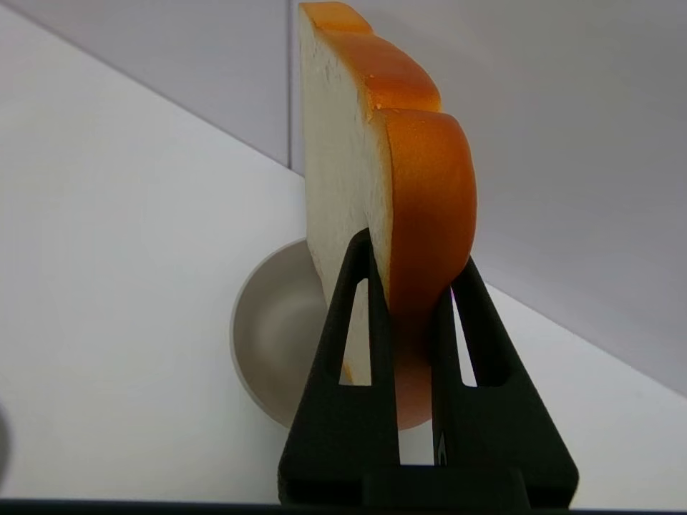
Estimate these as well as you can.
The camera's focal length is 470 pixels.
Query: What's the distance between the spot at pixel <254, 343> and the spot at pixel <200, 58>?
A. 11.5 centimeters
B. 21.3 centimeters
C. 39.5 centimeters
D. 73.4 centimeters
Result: B
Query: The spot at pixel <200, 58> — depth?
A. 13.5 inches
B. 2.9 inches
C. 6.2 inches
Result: A
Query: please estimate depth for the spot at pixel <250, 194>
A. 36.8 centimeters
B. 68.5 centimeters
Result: A
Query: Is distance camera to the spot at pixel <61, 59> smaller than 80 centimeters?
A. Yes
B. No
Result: A
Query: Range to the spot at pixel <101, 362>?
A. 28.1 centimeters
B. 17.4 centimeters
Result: A
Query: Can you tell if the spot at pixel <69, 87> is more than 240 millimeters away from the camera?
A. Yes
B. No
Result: A
